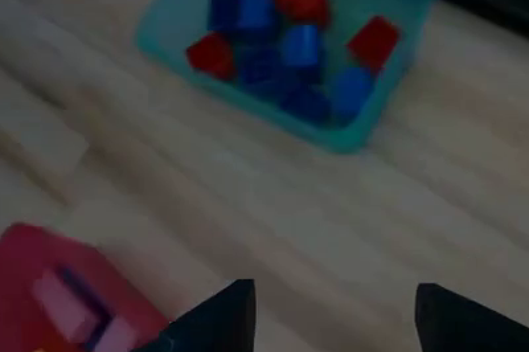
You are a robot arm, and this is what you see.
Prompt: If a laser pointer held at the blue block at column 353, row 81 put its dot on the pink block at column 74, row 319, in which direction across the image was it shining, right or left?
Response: Left

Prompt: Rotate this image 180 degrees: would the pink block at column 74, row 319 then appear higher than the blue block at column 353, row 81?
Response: Yes

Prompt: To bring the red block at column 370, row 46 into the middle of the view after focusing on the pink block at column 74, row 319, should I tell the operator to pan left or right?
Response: Right

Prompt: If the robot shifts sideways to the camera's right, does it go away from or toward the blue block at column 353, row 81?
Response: Toward

